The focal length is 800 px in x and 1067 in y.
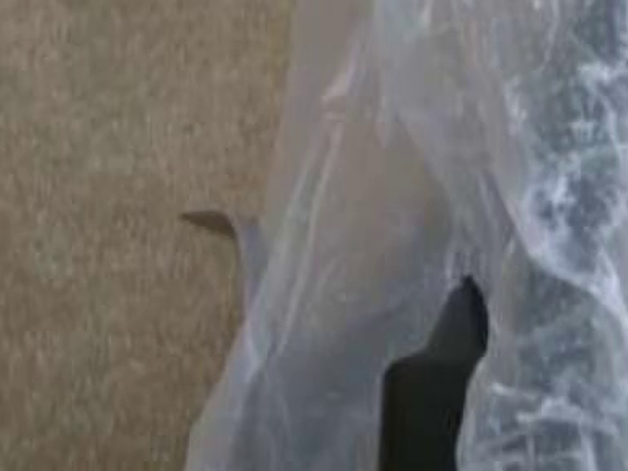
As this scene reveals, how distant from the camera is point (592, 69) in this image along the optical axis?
0.366ft

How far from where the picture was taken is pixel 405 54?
0.139 m

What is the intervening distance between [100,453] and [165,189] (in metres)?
0.116

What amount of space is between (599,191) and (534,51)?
1.9cm

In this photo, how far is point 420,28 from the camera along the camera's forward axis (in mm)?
137

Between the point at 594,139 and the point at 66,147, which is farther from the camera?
the point at 66,147

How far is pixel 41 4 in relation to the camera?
1.602 ft

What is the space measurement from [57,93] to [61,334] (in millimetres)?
109

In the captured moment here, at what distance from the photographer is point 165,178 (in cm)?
45.7

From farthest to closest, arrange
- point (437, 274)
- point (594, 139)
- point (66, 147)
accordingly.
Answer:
point (66, 147)
point (437, 274)
point (594, 139)

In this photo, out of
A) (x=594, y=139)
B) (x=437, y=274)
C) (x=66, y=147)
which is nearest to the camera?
(x=594, y=139)

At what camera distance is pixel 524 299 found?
0.105 m

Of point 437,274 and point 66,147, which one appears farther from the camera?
point 66,147

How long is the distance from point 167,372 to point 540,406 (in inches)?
13.17

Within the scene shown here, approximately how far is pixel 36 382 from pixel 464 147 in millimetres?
316

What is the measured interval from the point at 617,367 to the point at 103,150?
0.388 metres

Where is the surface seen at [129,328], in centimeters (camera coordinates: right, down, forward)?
(-9.1, 3.6, 42.0)

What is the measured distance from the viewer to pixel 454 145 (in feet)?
0.432

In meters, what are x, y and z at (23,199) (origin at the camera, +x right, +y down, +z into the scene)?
(-0.145, -0.012, 0.433)

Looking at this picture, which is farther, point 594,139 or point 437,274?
point 437,274

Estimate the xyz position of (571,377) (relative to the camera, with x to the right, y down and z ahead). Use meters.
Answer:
(0.034, 0.014, 0.101)

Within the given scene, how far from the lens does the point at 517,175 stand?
11.1 centimetres

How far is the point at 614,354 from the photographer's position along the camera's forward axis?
101 mm
